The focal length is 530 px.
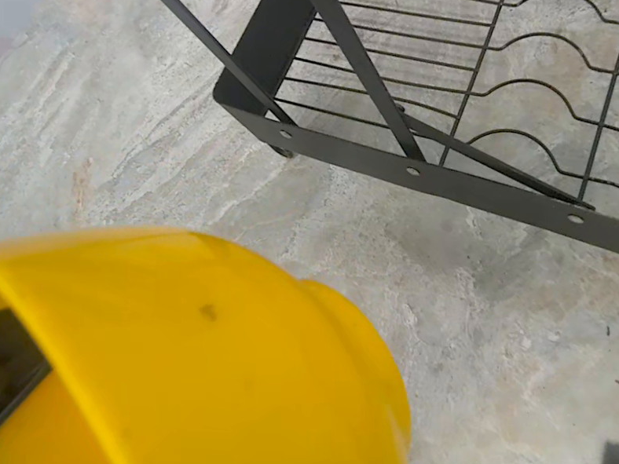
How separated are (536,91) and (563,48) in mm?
36

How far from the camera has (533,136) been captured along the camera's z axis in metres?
0.314

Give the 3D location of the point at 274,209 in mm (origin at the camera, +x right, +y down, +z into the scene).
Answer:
(-22, -17, 409)

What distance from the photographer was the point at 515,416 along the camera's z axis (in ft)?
0.939

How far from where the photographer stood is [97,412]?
6.9 cm

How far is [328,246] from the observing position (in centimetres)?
37.6

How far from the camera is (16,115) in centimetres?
59.2

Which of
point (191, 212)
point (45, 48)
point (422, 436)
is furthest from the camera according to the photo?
point (45, 48)

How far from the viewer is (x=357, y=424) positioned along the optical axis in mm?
85

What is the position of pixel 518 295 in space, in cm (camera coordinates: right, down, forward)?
(12.5, 3.7, 30.3)

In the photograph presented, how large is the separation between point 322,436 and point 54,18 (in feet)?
2.133

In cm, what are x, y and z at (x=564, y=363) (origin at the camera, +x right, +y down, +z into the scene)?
(14.2, 7.1, 28.0)

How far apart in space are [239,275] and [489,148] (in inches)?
10.96

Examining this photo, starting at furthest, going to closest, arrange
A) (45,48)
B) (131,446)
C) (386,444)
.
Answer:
(45,48), (386,444), (131,446)

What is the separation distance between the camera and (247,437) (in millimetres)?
74

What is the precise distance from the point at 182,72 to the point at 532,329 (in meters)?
0.370

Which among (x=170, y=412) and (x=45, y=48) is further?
(x=45, y=48)

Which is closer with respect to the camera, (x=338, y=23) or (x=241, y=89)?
(x=338, y=23)

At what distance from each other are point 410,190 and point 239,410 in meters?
0.297

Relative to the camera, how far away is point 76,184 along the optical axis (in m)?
0.517

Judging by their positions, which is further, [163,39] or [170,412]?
[163,39]

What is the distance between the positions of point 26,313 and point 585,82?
0.333 m

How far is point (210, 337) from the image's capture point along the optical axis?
8.2 centimetres
